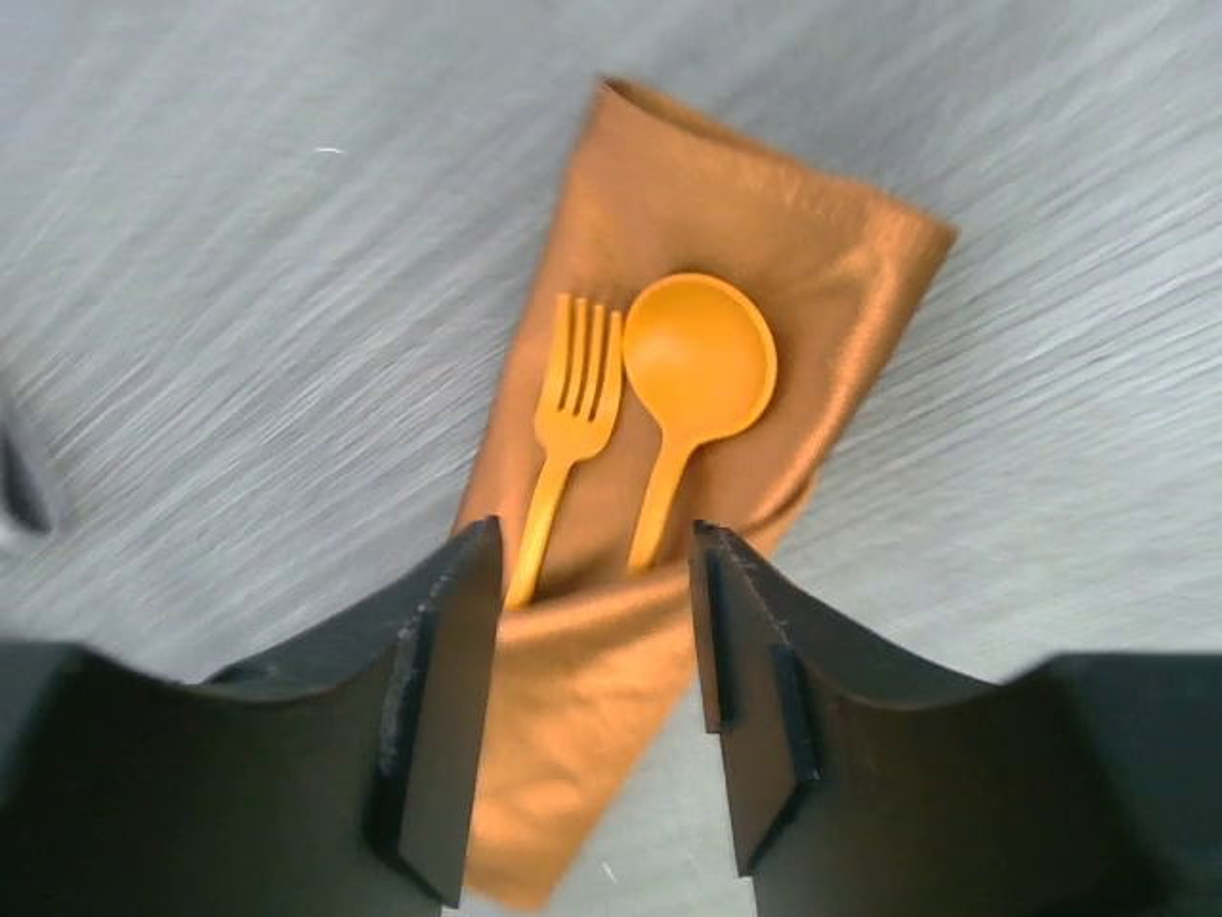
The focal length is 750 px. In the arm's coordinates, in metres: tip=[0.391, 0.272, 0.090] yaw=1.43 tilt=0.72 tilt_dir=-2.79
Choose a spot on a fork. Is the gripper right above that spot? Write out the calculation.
Fork: at (575, 392)
Going straight down, the gripper lands at: (681, 480)
Error right in the image: about -0.031 m
Error up in the image: about 0.022 m
Image right, in the arm's axes = (cos(yaw), sin(yaw)) = (cos(1.43), sin(1.43)) = (0.140, 0.990)
Image up, in the arm's axes = (-sin(yaw), cos(yaw)) = (-0.990, 0.140)
Move = error right * image right + error up * image up = -0.031 * (0.140, 0.990) + 0.022 * (-0.990, 0.140) = (-0.026, -0.028) m
New position = tip + move = (0.391, 0.272) + (-0.026, -0.028) = (0.365, 0.244) m
Distance to move = sqrt((-0.026)^2 + (-0.028)^2) = 0.038 m
Lined up (within 0.02 m)? 0.038 >= 0.02, so no
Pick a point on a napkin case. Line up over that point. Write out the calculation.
Napkin case: at (841, 287)
Going straight down, the gripper lands at: (681, 480)
Error right in the image: about 0.036 m
Error up in the image: about 0.051 m
Image right, in the arm's axes = (cos(yaw), sin(yaw)) = (cos(1.43), sin(1.43)) = (0.140, 0.990)
Image up, in the arm's axes = (-sin(yaw), cos(yaw)) = (-0.990, 0.140)
Move = error right * image right + error up * image up = 0.036 * (0.140, 0.990) + 0.051 * (-0.990, 0.140) = (-0.045, 0.043) m
New position = tip + move = (0.391, 0.272) + (-0.045, 0.043) = (0.346, 0.315) m
Distance to move = sqrt((-0.045)^2 + 0.043^2) = 0.062 m
Lined up to begin with (within 0.02 m)? 0.062 >= 0.02, so no
